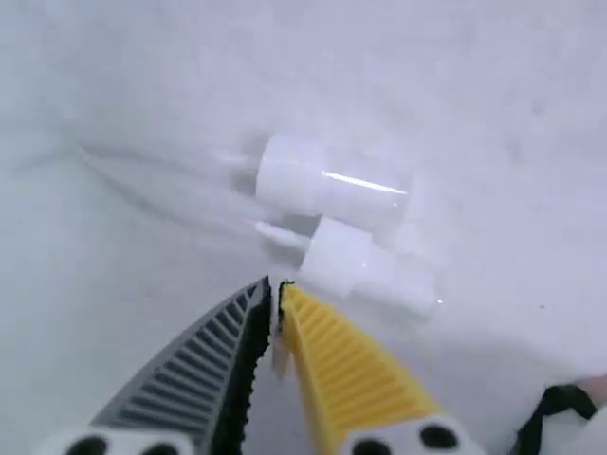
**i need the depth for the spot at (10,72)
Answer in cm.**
~17.1 centimeters

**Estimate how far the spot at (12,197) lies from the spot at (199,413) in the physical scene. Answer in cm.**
~16.2 centimeters

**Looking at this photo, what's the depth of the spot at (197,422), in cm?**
~8.0 centimeters

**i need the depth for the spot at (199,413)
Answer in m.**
~0.082 meters

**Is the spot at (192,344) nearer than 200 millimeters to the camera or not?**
yes

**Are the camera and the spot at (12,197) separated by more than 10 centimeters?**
yes

